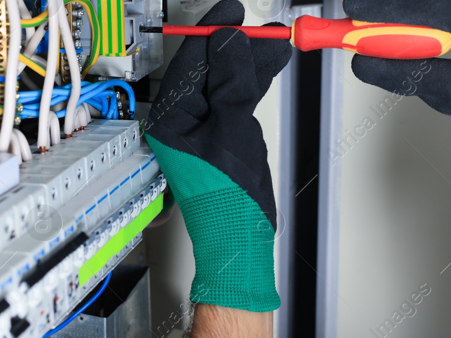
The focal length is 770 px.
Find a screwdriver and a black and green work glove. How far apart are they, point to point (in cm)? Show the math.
Screwdriver: at (336, 37), depth ≈ 52.3 cm
Black and green work glove: at (221, 159), depth ≈ 53.6 cm
Difference across the image ≈ 11.3 cm
Depth difference = 53.6 - 52.3 = 1.3 cm
Distance = sqrt(difference across the image^2 + depth difference^2) = sqrt(11.3^2 + 1.3^2) = 11.4 cm
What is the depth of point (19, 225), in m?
0.46
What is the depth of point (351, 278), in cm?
75.8
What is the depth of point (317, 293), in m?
0.78
